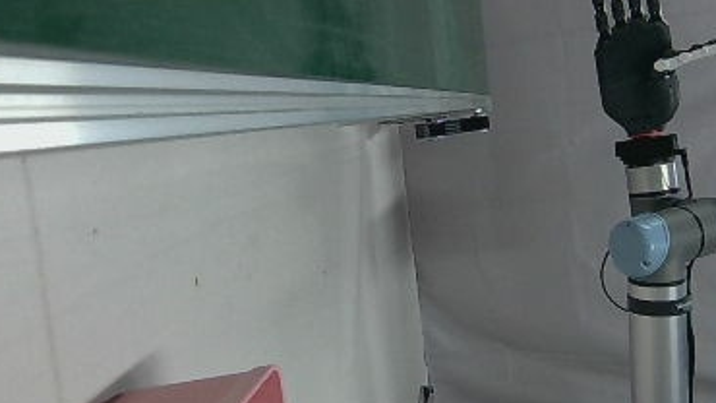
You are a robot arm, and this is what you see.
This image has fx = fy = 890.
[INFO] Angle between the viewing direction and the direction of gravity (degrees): 77
